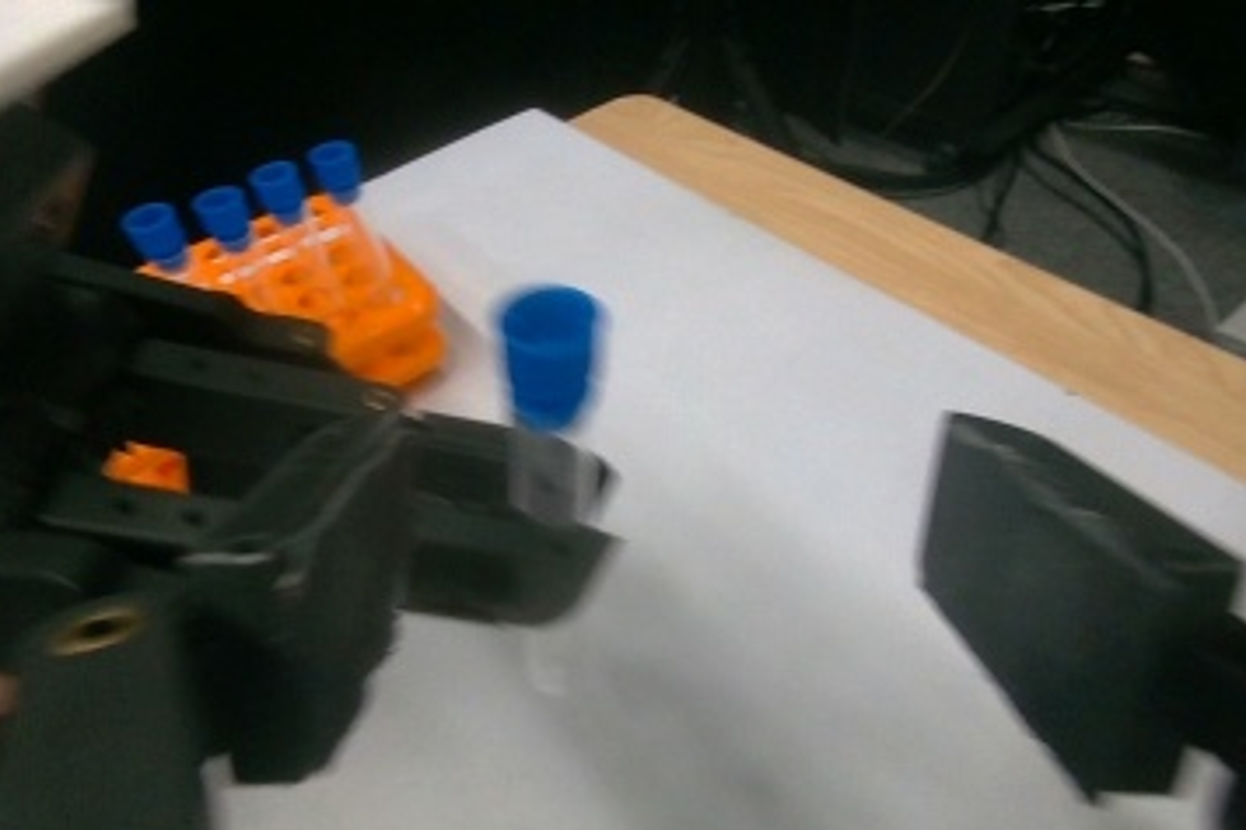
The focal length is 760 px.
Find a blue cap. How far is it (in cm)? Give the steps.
Pixel: (547, 320)
Edge pixels: (549, 288), (549, 429)
Apparent size = 429 − 288 = 141 px
Actual size ≈ 2.1 cm
Distance = focal length × actual size / apparent size = 760 × 2.1 / 141 = 11.3 cm
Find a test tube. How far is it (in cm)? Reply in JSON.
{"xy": [152, 222], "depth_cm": 26.4}
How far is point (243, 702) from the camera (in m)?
0.065
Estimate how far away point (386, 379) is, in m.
0.346
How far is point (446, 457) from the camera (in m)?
0.147
